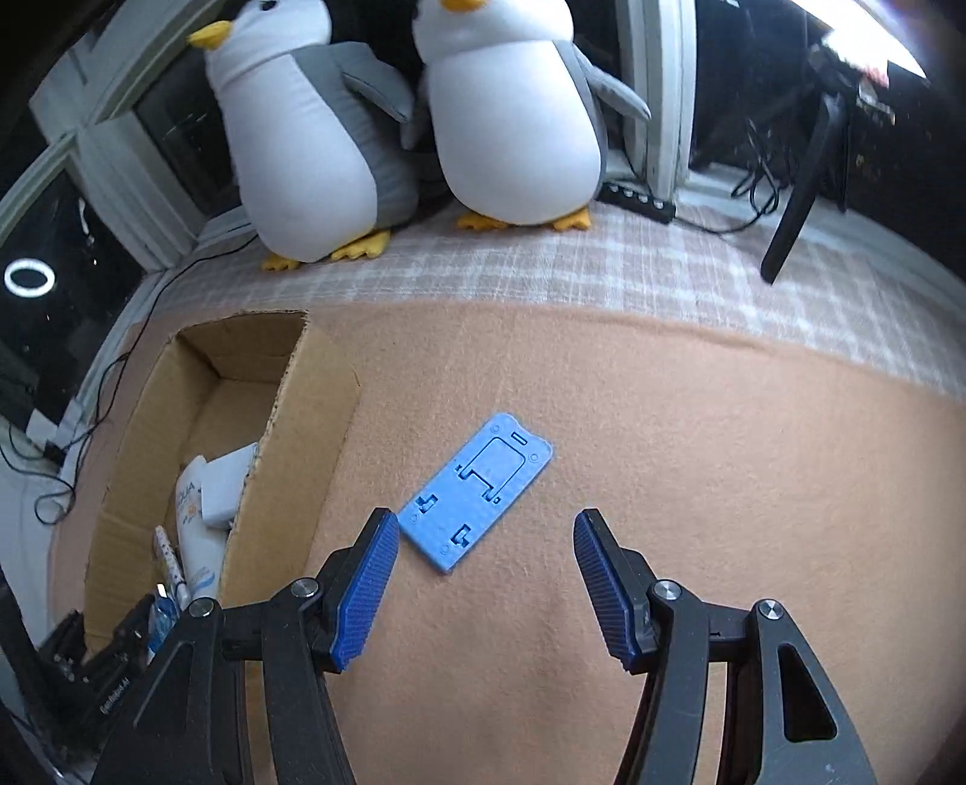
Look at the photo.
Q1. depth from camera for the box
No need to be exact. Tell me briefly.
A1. That's 0.16 m.

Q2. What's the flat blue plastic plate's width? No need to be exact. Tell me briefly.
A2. That'd be about 0.04 m.

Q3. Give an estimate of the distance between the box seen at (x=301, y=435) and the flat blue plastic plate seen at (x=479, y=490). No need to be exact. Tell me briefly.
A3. I'd say 0.09 m.

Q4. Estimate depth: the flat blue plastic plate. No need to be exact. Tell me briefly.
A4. It's roughly 0.17 m from the lens.

